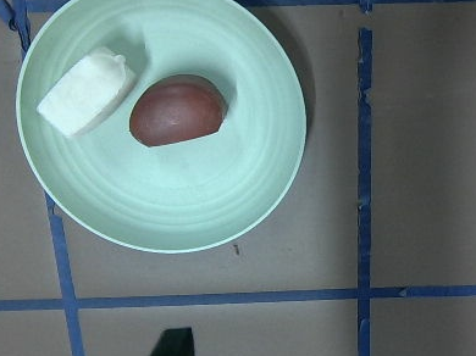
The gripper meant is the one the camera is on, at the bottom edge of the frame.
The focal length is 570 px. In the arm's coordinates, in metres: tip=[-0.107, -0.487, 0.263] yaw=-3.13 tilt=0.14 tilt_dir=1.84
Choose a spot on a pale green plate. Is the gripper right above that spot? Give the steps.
Pale green plate: pixel (189, 196)
Going straight down, the gripper lands at: (324, 125)
Error right in the picture ~ -0.105 m
Error up in the picture ~ -0.054 m
Picture right, in the arm's axes = (cos(yaw), sin(yaw)) = (cos(-3.13), sin(-3.13)) = (-1.000, -0.012)
Picture up, in the arm's axes = (-sin(yaw), cos(yaw)) = (0.012, -1.000)
Move = error right * picture right + error up * picture up = -0.105 * (-1.000, -0.012) + (-0.054) * (0.012, -1.000) = (0.104, 0.055) m
New position = tip + move = (-0.107, -0.487) + (0.104, 0.055) = (-0.003, -0.432) m
Length of the move = sqrt(0.104**2 + 0.055**2) = 0.118 m
Lined up (within 0.02 m)? 0.118 >= 0.02, so no
